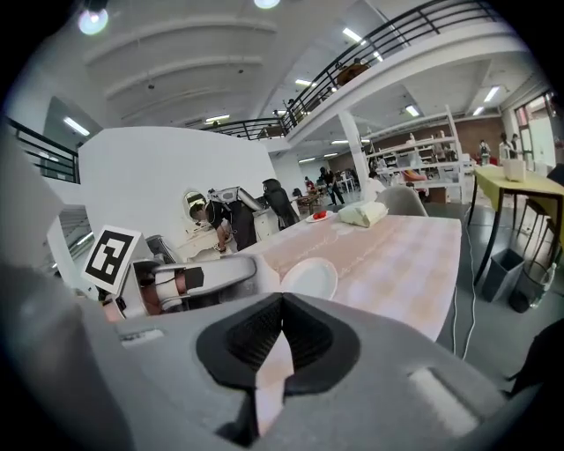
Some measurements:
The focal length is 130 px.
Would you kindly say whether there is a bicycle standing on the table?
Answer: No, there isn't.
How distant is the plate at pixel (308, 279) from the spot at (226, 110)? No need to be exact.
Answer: 19 feet
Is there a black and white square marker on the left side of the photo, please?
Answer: Yes, there is a black and white square marker on the left.
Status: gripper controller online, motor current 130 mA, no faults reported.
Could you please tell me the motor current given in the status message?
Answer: 130 mA
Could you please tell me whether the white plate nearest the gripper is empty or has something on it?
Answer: The white plate nearest the gripper is empty.
